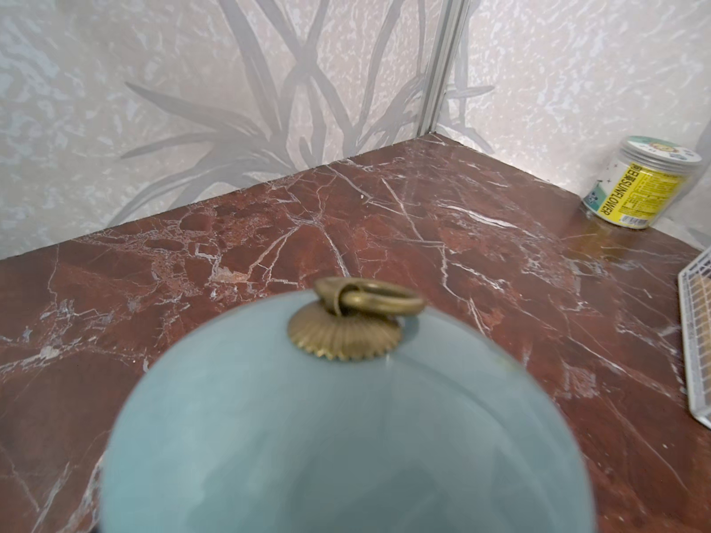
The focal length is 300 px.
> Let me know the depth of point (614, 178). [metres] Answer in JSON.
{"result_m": 0.410}
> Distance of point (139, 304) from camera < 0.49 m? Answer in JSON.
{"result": true}
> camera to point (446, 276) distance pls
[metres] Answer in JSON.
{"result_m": 0.311}
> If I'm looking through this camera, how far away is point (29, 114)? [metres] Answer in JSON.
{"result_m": 0.263}
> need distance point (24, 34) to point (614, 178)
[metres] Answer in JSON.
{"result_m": 0.645}
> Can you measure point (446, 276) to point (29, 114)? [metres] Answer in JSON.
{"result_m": 0.423}
